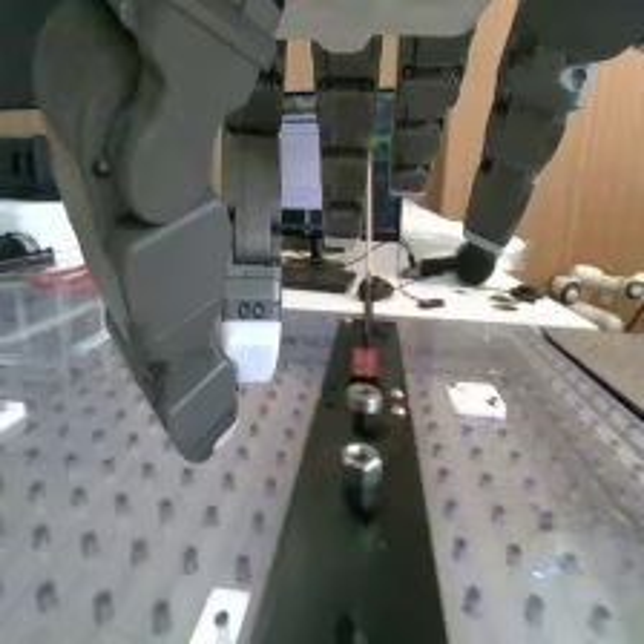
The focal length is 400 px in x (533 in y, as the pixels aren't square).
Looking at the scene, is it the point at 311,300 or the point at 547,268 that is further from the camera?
the point at 547,268

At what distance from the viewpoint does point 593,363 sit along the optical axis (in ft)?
1.314

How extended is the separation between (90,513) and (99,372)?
0.175m

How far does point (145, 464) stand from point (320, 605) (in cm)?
13.6

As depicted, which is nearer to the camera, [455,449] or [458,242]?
[455,449]

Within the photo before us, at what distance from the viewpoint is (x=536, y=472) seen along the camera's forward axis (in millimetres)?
235

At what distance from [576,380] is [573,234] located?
8.334ft

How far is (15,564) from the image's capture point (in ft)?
0.552

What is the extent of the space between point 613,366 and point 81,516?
46.4 cm

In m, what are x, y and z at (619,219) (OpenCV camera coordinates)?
(1.857, -0.480, 2.471)

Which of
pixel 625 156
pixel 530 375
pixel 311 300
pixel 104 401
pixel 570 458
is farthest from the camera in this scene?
pixel 625 156

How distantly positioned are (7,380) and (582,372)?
0.513 meters

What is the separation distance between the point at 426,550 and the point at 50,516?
18.1 cm

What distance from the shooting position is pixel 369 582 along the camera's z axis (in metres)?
0.155

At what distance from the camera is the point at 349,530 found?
178 mm

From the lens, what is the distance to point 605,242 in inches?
97.99

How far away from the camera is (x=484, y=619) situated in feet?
0.498

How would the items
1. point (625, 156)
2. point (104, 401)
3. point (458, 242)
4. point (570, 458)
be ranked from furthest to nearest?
point (625, 156) → point (458, 242) → point (104, 401) → point (570, 458)

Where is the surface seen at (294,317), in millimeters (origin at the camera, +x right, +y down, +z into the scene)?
(-41, -3, 513)

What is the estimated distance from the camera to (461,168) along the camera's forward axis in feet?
7.959

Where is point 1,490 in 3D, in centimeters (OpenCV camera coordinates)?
(-17.3, 6.8, 20.8)

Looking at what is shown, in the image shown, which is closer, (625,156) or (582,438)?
(582,438)

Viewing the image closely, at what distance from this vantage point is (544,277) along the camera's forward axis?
2501 mm
